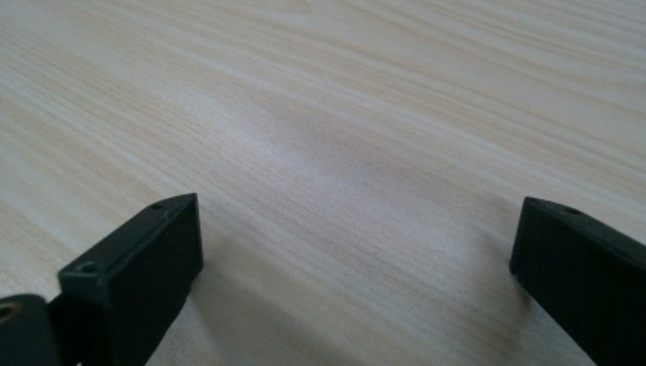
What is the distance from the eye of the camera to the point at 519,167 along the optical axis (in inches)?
4.51

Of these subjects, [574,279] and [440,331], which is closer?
[574,279]

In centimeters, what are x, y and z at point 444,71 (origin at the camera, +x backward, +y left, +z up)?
(-13.4, -4.9, 4.5)

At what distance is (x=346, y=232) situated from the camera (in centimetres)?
10.5

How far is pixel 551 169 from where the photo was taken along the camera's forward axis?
0.114 meters

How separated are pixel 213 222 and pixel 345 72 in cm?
7.7

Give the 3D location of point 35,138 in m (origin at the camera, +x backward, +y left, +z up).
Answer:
(-0.122, 0.106, 0.016)

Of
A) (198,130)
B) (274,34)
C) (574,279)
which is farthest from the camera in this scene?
(274,34)

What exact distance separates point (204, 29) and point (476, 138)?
12.2cm

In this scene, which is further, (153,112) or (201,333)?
(153,112)

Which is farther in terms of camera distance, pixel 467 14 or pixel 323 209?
pixel 467 14

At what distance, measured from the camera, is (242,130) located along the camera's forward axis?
4.80 inches

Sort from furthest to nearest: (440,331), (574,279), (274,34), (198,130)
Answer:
(274,34), (198,130), (440,331), (574,279)

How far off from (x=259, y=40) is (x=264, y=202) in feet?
0.249

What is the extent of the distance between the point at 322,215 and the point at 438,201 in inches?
1.52

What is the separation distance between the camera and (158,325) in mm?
64

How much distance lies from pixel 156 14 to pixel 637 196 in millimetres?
201

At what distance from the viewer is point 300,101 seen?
0.128m

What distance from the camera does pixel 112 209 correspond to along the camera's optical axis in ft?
0.358

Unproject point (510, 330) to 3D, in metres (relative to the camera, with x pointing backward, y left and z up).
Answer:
(-0.092, -0.052, -0.041)

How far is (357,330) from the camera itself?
3.65 inches

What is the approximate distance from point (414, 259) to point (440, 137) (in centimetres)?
4.7

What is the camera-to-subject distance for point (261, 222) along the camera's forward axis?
107mm
